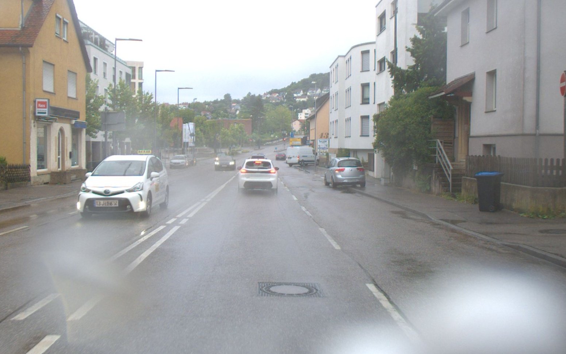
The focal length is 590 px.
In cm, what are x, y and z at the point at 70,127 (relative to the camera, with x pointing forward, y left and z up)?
(3355, 1223, 271)

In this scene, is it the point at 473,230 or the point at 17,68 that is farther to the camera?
the point at 17,68

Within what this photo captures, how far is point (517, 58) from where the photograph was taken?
19736 millimetres

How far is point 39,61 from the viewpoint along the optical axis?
1130 inches

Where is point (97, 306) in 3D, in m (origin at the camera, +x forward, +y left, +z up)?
(6.09, 1.92, -1.27)

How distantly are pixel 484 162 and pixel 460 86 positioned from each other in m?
5.51

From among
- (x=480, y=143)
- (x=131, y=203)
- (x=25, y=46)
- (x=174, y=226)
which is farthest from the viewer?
(x=25, y=46)

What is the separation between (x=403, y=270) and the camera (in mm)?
8470

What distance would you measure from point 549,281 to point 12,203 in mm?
17874

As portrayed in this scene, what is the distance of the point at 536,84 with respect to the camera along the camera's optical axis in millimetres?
19208

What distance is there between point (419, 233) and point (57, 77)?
24.6 metres

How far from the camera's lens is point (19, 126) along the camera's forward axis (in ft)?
91.0

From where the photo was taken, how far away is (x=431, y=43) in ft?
92.6

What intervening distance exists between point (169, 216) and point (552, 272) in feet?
32.9

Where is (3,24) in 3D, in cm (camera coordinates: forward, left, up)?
(2786, 1344, 702)

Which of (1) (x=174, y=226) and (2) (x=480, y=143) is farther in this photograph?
(2) (x=480, y=143)

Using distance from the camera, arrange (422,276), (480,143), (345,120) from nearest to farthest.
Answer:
(422,276) → (480,143) → (345,120)

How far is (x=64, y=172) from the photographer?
31452mm

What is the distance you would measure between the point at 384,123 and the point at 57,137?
17.4m

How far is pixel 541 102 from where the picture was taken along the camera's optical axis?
1924cm

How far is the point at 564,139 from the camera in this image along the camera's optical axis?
1929cm

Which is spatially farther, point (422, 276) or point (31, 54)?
point (31, 54)

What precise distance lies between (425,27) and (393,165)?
6768 mm
